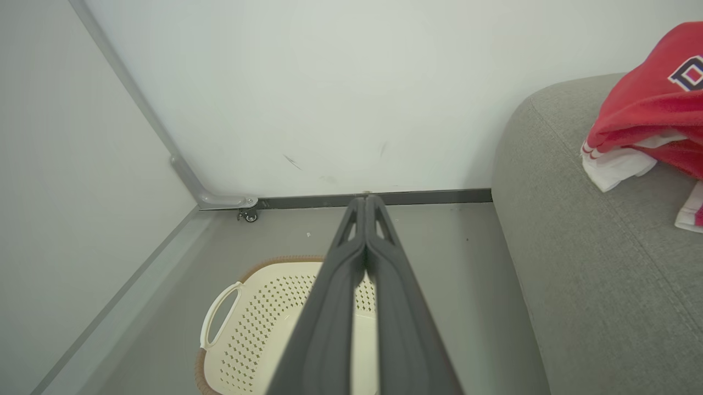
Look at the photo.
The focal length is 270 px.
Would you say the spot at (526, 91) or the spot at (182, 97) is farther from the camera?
the spot at (182, 97)

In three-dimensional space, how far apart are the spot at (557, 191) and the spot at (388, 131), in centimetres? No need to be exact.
38 centimeters

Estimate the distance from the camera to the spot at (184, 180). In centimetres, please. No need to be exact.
81 centimeters

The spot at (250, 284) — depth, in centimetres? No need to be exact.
51 centimeters

